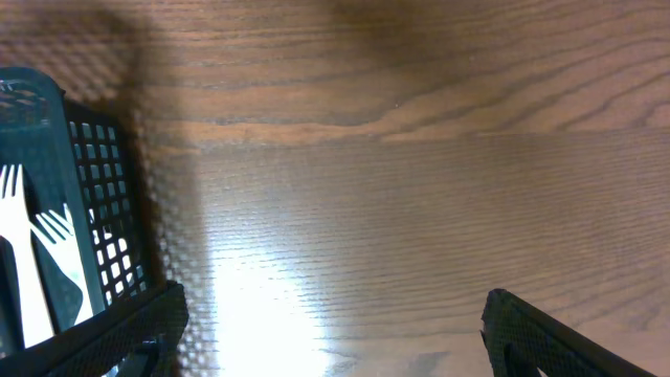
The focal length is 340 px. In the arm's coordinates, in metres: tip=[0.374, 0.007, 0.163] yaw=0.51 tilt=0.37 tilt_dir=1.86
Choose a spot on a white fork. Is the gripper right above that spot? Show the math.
White fork: pixel (40, 329)
Going straight down, the gripper lands at: (314, 217)
Gap right in the image ≈ -0.207 m
Gap up in the image ≈ -0.083 m
Image right, in the arm's axes = (cos(yaw), sin(yaw)) = (cos(0.51), sin(0.51)) = (0.873, 0.488)
Image up, in the arm's axes = (-sin(yaw), cos(yaw)) = (-0.488, 0.873)
Move = gap right × image right + gap up × image up = -0.207 × (0.873, 0.488) + (-0.083) × (-0.488, 0.873) = (-0.140, -0.173) m
Goal = tip + move = (0.374, 0.007) + (-0.140, -0.173) = (0.234, -0.166) m
Length of the move = √((-0.140)² + (-0.173)²) = 0.223 m
Lined up (within 0.02 m)? 0.223 ≥ 0.02, so no
